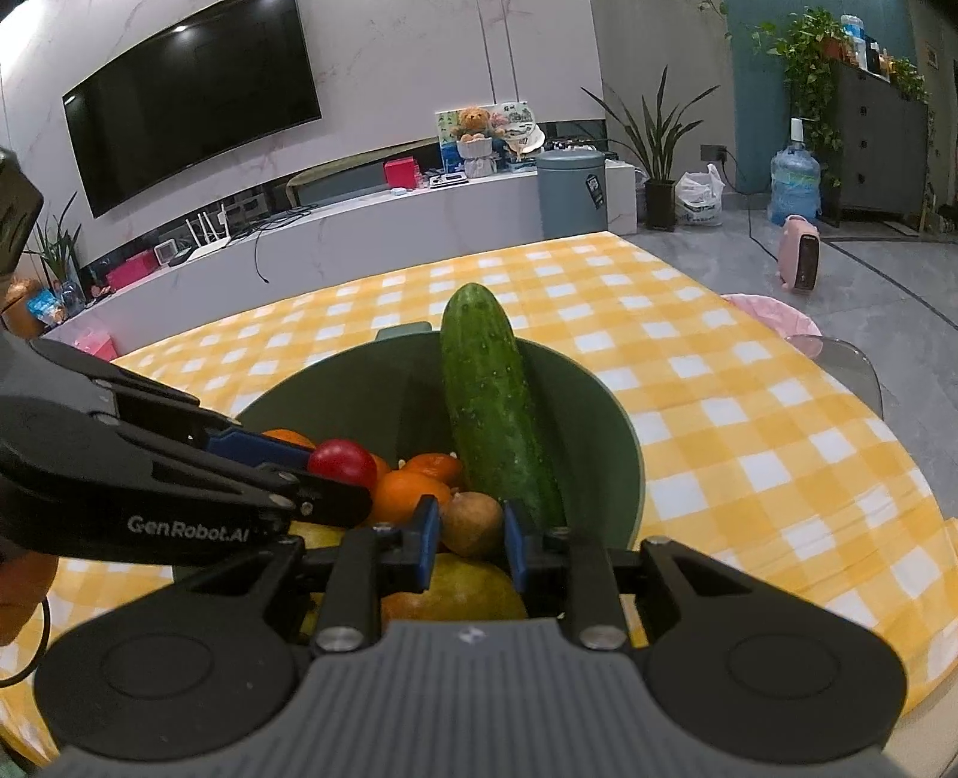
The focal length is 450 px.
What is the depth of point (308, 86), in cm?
134.9
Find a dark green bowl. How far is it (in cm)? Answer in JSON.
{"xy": [605, 419], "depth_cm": 18.4}
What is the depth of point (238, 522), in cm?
9.7
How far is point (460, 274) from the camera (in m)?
0.52
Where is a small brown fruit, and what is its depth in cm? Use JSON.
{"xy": [472, 524], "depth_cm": 14.6}
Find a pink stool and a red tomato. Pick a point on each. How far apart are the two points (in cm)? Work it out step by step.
Pink stool: pixel (773, 315), depth ≈ 70.4 cm
Red tomato: pixel (343, 461), depth ≈ 17.9 cm
Gap in the image plane ≈ 65.4 cm
Depth gap = 70.4 - 17.9 = 52.5 cm
Total distance = sqrt(gap in the image plane^2 + depth gap^2) = sqrt(65.4^2 + 52.5^2) = 83.9 cm
